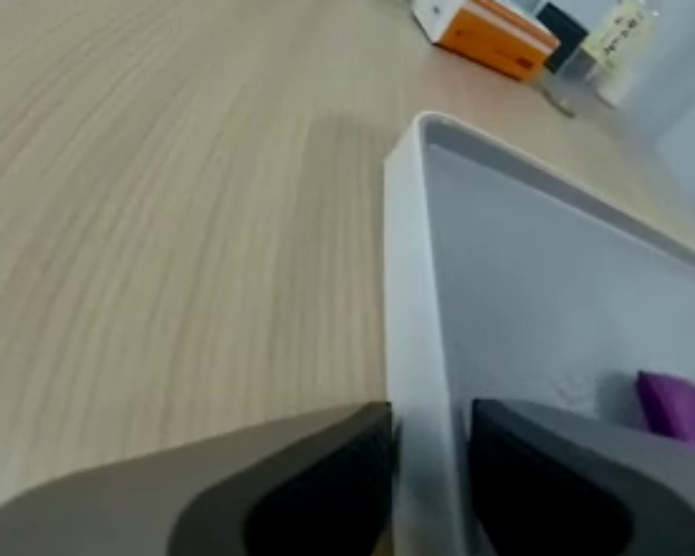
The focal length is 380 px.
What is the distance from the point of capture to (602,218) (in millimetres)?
235

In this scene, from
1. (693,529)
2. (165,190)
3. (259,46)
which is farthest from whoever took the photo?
(259,46)

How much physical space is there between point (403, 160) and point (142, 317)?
0.121 m

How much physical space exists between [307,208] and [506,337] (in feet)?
0.316

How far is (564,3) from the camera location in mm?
637

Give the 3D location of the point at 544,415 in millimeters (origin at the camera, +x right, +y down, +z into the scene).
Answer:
(45, 34, 82)

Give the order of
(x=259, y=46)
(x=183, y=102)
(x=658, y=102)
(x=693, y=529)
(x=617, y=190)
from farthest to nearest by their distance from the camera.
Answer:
(x=658, y=102)
(x=617, y=190)
(x=259, y=46)
(x=183, y=102)
(x=693, y=529)

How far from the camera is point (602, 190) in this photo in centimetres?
32.3

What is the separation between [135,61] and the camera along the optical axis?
6.44 inches

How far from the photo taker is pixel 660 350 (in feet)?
0.545

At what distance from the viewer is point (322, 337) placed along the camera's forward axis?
131mm

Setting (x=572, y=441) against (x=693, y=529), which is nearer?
(x=693, y=529)

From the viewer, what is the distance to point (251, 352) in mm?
119

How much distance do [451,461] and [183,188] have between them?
12.9cm

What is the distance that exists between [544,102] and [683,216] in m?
0.301

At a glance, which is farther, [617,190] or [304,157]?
[617,190]

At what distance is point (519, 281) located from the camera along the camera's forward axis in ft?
0.536

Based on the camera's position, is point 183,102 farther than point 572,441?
Yes

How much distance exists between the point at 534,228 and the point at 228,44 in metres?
0.210

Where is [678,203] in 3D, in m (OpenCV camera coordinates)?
(0.542, -0.112, 0.473)

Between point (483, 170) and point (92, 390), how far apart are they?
0.205 metres

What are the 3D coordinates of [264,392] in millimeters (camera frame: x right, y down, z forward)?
(-25, 34, 114)

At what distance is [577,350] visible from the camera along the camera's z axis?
14.4cm
